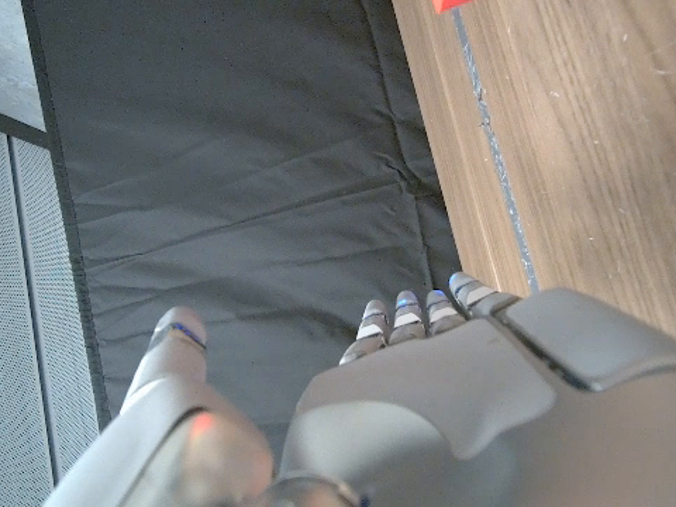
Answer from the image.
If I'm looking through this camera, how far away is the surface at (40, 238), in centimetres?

143.0 centimetres.

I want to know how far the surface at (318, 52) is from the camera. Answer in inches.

25.2 inches.

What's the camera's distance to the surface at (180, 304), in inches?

27.4 inches.

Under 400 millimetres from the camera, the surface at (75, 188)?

No.

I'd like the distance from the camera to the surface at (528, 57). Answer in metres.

0.202 metres.

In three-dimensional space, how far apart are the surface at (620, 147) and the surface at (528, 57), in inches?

3.6 inches.

